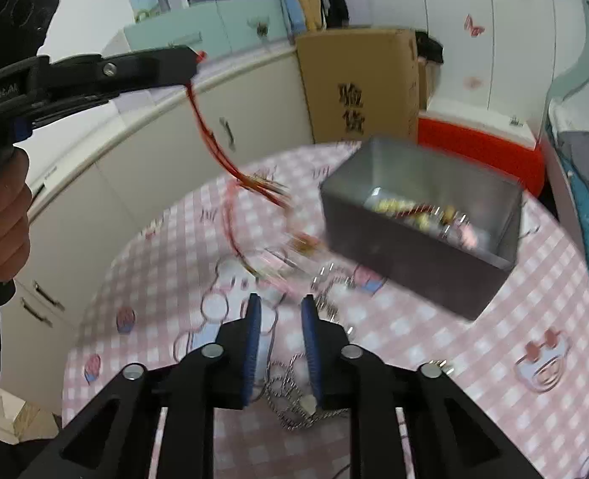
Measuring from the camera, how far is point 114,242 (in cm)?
60.8

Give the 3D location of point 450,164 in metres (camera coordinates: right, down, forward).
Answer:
(0.131, -0.062, 0.184)

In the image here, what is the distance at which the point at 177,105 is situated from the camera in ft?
2.062

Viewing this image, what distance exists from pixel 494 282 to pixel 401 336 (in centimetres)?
7.4

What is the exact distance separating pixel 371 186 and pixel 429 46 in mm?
1239

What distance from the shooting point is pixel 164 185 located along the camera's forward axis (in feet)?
2.259

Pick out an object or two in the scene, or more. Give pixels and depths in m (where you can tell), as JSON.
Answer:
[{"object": "table", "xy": [513, 368]}, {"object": "small stud", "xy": [442, 363]}, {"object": "silver chain", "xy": [293, 397]}, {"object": "box", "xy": [420, 241], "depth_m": 0.146}, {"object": "red cord", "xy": [213, 144]}]

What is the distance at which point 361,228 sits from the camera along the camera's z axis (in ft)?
0.582

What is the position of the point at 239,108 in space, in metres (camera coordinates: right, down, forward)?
(-0.184, -0.453, 0.814)

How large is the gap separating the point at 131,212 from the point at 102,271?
0.640 feet

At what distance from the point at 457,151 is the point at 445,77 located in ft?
1.610

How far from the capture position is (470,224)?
0.673 feet

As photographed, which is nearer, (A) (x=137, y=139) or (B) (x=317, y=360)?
(B) (x=317, y=360)

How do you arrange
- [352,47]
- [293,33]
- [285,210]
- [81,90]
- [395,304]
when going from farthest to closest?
[293,33], [352,47], [285,210], [395,304], [81,90]

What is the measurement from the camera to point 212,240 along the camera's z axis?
0.867 feet

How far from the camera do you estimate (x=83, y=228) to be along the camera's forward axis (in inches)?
20.28

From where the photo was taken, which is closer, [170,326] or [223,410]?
[223,410]

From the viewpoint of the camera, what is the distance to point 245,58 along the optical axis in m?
0.846
